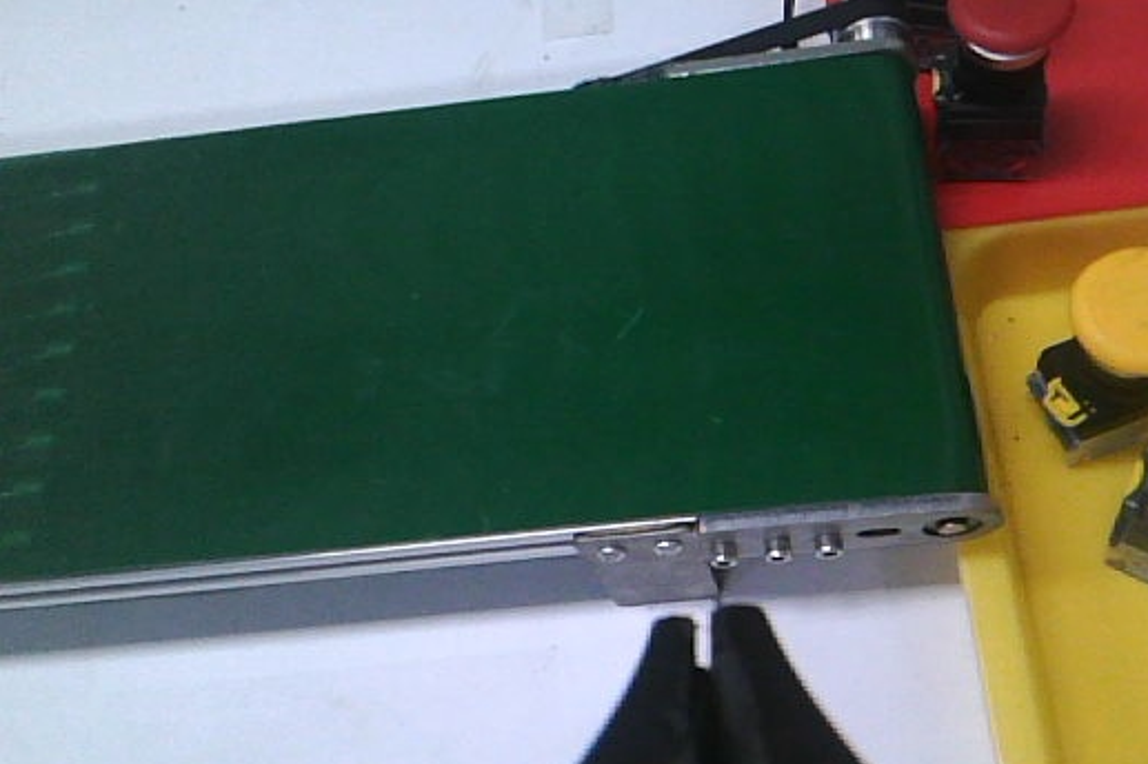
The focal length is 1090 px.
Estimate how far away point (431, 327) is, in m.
0.324
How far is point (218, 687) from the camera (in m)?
0.357
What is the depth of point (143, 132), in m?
0.461
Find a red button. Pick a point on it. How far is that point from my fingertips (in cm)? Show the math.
Where the fingertips would meet: pixel (727, 698), depth ≈ 11.7 cm
Red button: pixel (1009, 3), depth ≈ 34.0 cm
Forward = object depth - fingertip depth = 34.0 - 11.7 = 22.3 cm
Right of the fingertips ≈ 9.3 cm
Down from the fingertips ≈ -15.4 cm
Straight-line distance = √(forward² + right² + down²) = √(22.3² + 9.3² + (-15.4)²) = 28.7 cm
